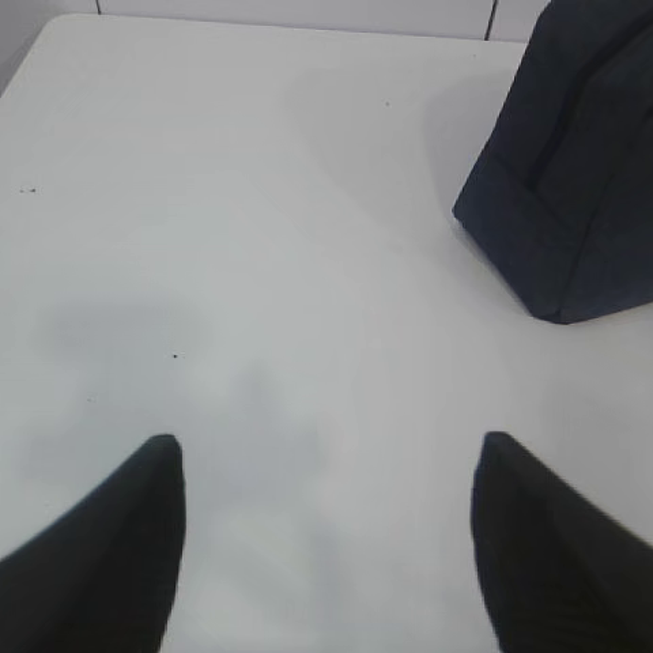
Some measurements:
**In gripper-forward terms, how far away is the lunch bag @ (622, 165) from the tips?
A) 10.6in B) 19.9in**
A

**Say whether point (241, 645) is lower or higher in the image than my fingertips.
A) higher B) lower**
B

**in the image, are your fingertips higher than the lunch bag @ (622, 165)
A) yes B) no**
B

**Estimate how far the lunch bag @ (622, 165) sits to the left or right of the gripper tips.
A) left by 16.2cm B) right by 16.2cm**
B

